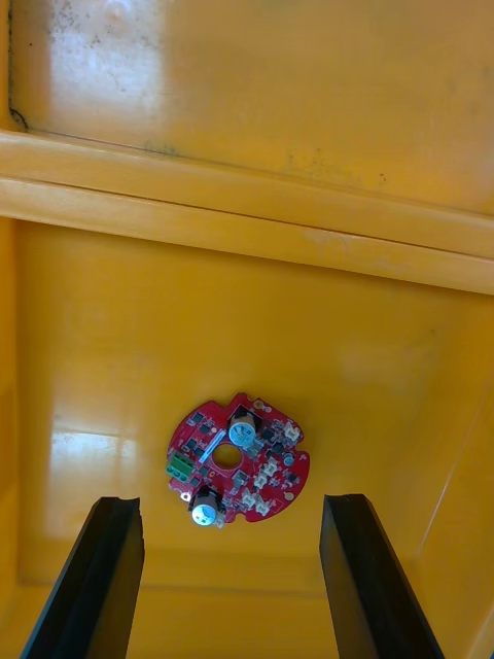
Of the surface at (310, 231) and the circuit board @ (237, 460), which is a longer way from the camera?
The circuit board @ (237, 460).
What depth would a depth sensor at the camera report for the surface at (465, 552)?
27.5cm.
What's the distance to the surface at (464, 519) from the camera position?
27.9cm.
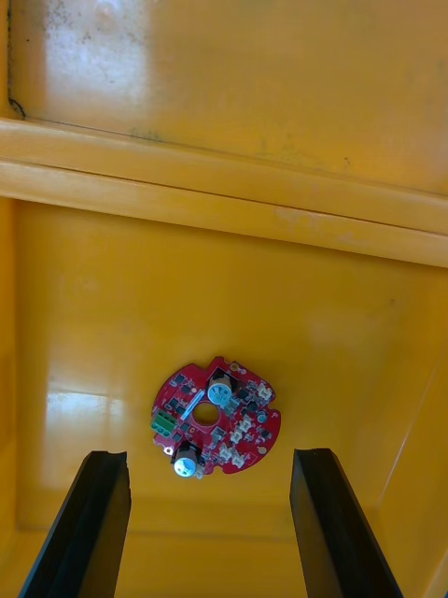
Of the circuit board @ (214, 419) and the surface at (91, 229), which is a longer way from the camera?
The circuit board @ (214, 419).
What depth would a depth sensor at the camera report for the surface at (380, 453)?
29.7cm.
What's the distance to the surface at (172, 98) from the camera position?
20.2cm.
